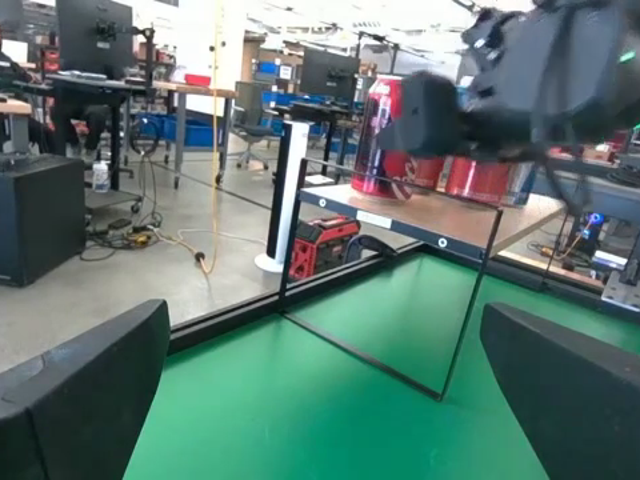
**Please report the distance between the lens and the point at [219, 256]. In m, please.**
It's roughly 2.61 m from the lens.

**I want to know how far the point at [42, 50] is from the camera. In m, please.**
2.50 m.

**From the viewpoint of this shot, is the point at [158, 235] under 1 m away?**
no

